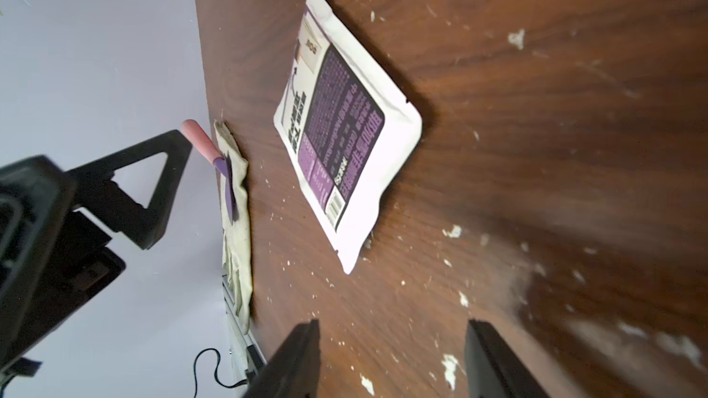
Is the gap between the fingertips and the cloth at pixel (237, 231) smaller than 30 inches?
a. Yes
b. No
a

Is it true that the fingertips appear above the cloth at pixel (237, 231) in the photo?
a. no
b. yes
a

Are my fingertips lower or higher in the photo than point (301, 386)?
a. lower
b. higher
b

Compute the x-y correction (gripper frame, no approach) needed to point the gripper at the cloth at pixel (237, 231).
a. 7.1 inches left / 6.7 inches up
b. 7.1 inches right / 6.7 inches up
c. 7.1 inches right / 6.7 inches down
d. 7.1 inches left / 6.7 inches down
d

